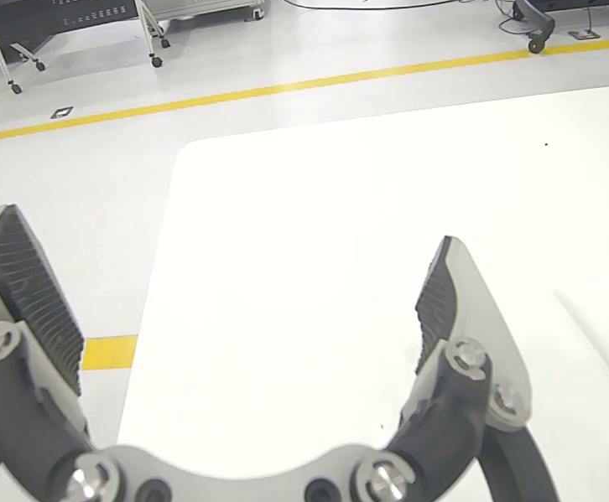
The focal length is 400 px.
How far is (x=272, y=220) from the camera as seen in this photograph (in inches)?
16.11

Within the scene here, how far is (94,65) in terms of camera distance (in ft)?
8.594

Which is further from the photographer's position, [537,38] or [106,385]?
[537,38]

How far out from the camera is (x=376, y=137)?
485mm

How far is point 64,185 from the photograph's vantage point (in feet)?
5.493

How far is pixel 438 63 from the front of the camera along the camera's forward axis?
2071mm

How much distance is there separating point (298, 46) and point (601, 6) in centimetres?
173.5

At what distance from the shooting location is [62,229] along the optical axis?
1.482 m

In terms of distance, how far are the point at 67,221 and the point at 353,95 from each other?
142.1 cm

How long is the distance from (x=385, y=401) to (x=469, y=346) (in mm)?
214

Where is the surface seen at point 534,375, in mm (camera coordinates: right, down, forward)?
(155, 84, 294)

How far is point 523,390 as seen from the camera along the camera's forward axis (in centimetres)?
9.2

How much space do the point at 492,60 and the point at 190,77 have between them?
1.634 meters

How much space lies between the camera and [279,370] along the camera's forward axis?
0.308 meters

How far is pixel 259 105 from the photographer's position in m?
1.984

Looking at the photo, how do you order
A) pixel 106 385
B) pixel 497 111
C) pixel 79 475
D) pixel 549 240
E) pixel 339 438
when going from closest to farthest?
1. pixel 79 475
2. pixel 339 438
3. pixel 549 240
4. pixel 497 111
5. pixel 106 385

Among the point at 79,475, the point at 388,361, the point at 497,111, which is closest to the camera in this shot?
the point at 79,475

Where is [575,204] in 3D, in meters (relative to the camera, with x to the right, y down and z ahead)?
(0.247, -0.043, 0.390)

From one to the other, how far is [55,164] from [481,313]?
2.146 meters

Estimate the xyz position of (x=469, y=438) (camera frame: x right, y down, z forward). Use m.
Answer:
(0.029, 0.033, 0.077)

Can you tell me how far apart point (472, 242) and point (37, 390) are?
1.182ft

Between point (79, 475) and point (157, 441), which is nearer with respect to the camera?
point (79, 475)
